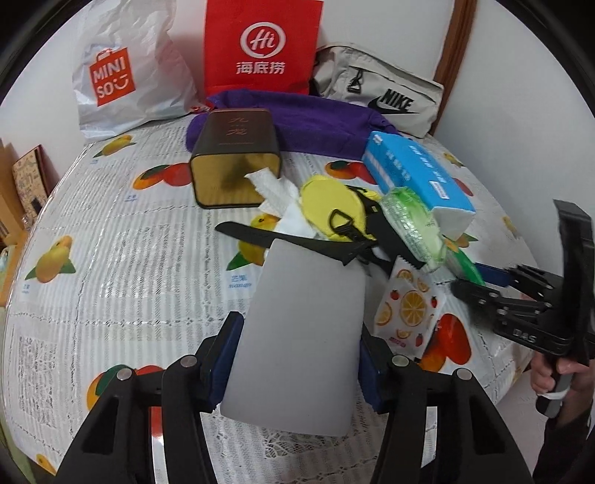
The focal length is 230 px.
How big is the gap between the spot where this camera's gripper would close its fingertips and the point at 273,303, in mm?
35

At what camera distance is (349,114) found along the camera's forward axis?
0.411m

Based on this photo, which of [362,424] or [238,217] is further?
[238,217]

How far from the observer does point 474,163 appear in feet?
1.684

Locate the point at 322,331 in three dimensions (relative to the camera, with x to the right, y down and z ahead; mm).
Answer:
(13, 32, 96)

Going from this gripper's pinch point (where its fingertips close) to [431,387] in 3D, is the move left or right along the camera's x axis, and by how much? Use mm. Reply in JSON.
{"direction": "right", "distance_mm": 50}

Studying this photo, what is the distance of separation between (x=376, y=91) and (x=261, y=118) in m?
0.348

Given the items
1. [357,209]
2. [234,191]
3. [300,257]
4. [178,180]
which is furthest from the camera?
[178,180]

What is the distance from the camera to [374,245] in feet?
0.539

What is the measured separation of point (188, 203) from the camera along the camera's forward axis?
0.211 metres

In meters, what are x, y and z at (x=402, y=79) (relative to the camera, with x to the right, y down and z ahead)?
(0.258, -0.424, 0.371)

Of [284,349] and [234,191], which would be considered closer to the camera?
[284,349]

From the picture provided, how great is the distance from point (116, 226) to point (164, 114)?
0.893 feet

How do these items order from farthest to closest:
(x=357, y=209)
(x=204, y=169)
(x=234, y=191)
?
(x=234, y=191)
(x=204, y=169)
(x=357, y=209)

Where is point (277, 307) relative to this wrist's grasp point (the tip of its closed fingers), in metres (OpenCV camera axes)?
(-0.007, -0.013, -0.031)

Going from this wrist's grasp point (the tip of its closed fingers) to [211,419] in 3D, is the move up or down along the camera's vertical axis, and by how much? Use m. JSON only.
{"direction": "down", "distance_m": 0.065}

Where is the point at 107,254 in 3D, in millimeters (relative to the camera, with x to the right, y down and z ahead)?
(-175, -4, 162)

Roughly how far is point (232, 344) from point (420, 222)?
0.529 ft

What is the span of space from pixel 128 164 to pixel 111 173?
3.0 cm

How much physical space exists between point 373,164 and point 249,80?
1.042 feet

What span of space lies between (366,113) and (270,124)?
32.6 centimetres

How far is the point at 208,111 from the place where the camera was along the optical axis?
36.9 cm

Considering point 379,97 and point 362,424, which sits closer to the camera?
point 362,424

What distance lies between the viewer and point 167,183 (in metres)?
0.225

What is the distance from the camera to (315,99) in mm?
397

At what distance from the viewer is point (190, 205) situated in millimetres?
210

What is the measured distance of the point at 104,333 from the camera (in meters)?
0.123
